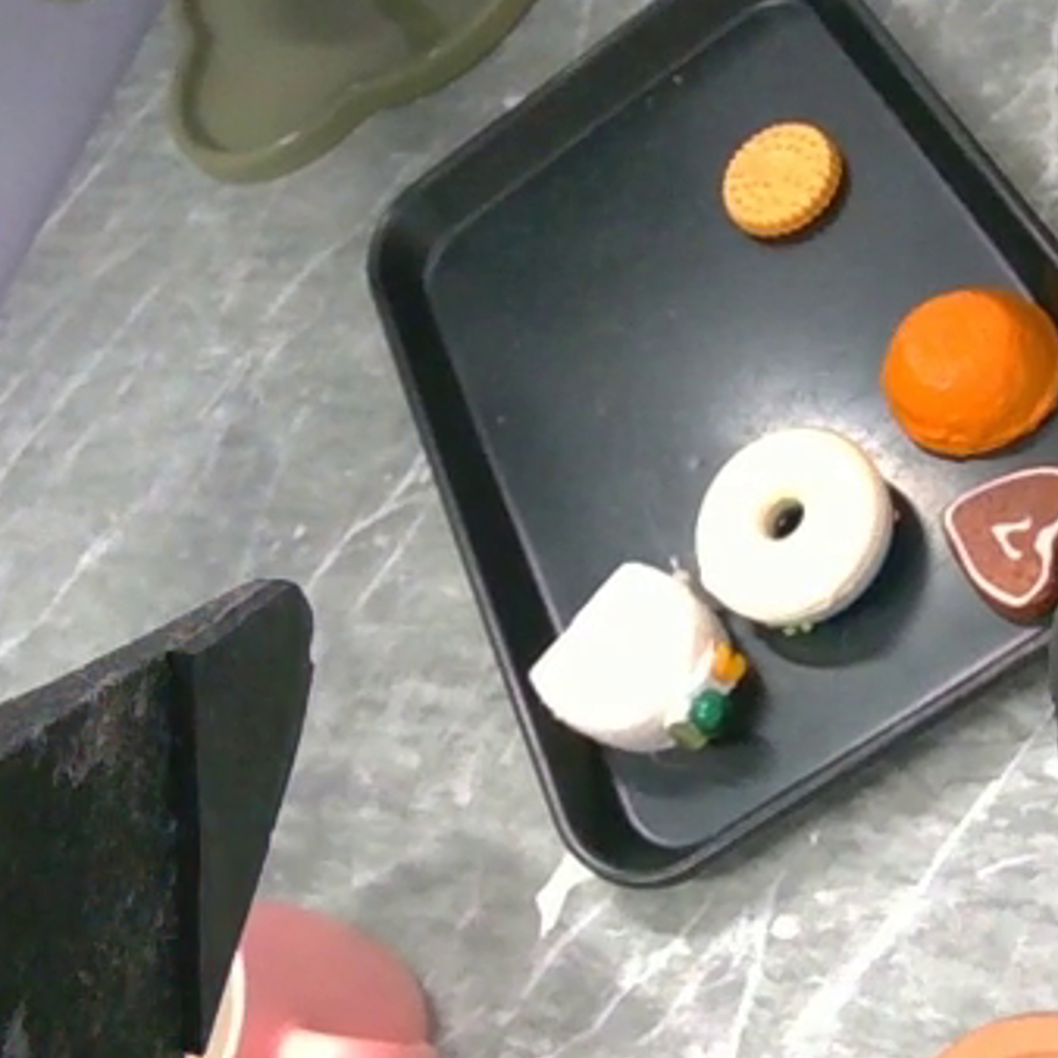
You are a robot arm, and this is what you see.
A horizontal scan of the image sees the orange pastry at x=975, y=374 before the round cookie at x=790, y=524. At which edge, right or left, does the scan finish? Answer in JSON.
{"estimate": "left"}

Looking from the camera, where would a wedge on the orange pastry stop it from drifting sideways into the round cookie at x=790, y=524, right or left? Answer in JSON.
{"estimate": "left"}

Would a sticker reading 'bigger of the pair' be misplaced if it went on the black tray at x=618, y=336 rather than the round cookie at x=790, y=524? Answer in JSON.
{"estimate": "no"}

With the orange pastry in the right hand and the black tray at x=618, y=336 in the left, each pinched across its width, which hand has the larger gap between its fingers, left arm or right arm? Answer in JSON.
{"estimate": "left arm"}

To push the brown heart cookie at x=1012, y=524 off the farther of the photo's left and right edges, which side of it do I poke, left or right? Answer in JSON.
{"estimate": "right"}

